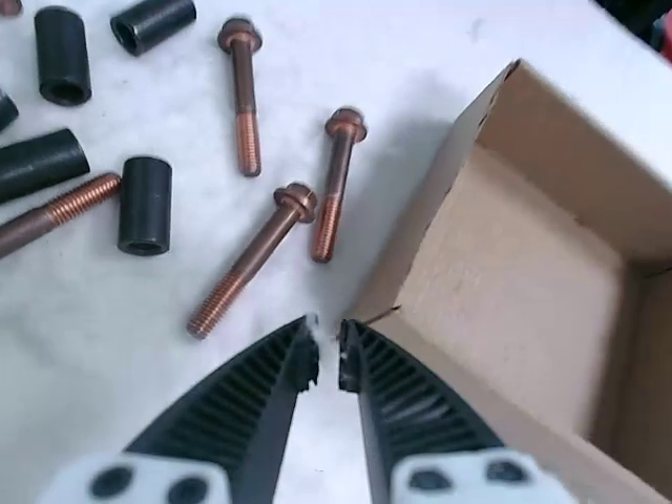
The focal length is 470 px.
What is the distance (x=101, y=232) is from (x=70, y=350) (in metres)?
0.043

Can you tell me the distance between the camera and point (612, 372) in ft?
0.820

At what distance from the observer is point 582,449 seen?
0.534 ft

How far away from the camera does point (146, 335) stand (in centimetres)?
17.0

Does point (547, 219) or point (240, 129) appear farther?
point (547, 219)

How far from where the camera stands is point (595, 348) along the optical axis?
0.249m

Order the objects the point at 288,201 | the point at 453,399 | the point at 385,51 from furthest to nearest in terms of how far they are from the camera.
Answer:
the point at 385,51 > the point at 288,201 > the point at 453,399

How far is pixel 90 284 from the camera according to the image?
0.552ft

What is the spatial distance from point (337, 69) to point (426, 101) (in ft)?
0.172

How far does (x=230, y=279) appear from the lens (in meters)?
0.179

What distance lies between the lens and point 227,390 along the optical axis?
0.329 ft

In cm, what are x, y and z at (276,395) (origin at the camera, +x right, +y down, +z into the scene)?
(-1.5, 3.2, 10.5)

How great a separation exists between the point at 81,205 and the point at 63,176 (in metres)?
0.012

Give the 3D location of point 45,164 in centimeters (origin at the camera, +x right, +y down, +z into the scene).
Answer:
(-10.2, -3.0, 16.1)

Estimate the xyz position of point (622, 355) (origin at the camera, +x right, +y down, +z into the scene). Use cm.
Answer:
(15.0, 5.6, 25.7)

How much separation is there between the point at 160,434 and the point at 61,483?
0.057 ft

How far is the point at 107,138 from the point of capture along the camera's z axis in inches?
7.32

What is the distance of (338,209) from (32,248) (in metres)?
0.116

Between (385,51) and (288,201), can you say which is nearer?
(288,201)

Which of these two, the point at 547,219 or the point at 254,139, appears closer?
the point at 254,139

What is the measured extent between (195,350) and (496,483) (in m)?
0.128

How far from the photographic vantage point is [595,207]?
0.874ft

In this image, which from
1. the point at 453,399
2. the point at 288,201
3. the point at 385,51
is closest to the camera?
the point at 453,399
